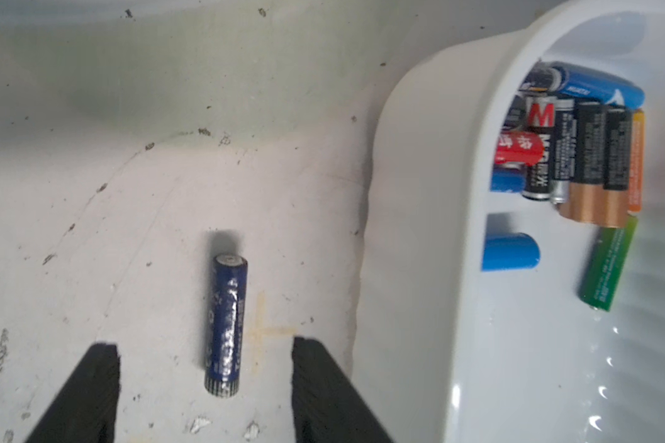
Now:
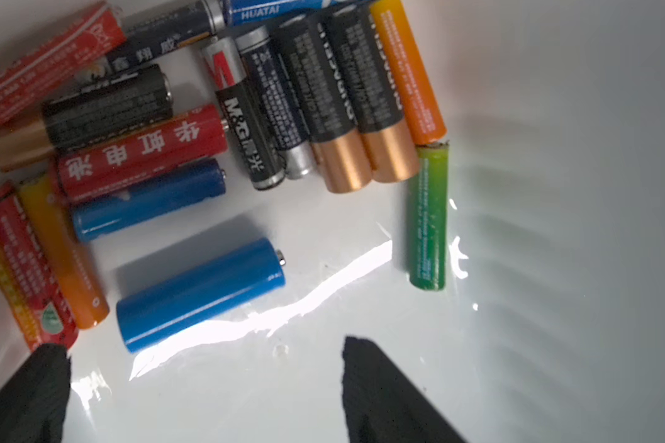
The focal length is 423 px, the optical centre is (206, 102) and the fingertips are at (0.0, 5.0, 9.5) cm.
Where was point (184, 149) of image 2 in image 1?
[520, 152]
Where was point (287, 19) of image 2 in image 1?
[586, 101]
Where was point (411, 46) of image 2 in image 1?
[641, 148]
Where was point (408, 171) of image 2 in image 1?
[615, 223]
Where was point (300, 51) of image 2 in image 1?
[595, 123]
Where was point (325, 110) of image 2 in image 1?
[595, 164]
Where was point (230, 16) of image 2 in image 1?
[562, 85]
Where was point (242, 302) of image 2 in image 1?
[510, 267]
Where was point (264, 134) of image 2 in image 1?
[552, 165]
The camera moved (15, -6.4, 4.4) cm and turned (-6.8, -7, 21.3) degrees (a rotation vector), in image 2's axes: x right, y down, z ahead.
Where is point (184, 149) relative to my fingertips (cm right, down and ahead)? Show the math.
Same point in image 1: (520, 152)
Lens distortion: small
Without the rotation = (520, 152) rotated by (6.8, 7, -21.3) degrees = (598, -36)
Disparity in x = 598 - 184 = 414 px
Pixels from centre = 598 - 206 = 392 px
Depth = (focal length * move right - pixels from centre * move ahead) / disparity = (423 * 15 - 392 * 4.4) / 414 = (6345 - 1724.8) / 414 = 4620.2 / 414 = 11.2 cm
Right of the camera = (x - centre x) * depth / focal length = (184 - 206) * 11.2 / 423 = -0.6 cm
Down from the camera = (y - centre y) * depth / focal length = (149 - 102) * 11.2 / 423 = 1.2 cm
From the fingertips = (right, down, depth) - fingertips = (-0.6, 1.2, 11.2) - (0.0, 5.0, 9.5) = (-0.6, -3.8, 1.7) cm
Between the fingers? no
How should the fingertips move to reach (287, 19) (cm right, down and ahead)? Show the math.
Same point in image 1: (586, 101)
Lens distortion: small
Without the rotation = (586, 101) rotated by (6.8, 7, -21.3) degrees = (662, -124)
Disparity in x = 662 - 287 = 375 px
Pixels from centre = 662 - 206 = 456 px
Depth = (focal length * move right - pixels from centre * move ahead) / disparity = (423 * 15 - 456 * 4.4) / 375 = (6345 - 2006.4) / 375 = 4338.6 / 375 = 11.6 cm
Right of the camera ~ 2.2 cm
Down from the camera ~ -2.1 cm
From the fingertips = (right, down, depth) - fingertips = (2.2, -2.1, 11.6) - (0.0, 5.0, 9.5) = (2.2, -7.1, 2.1) cm
Between the fingers? no
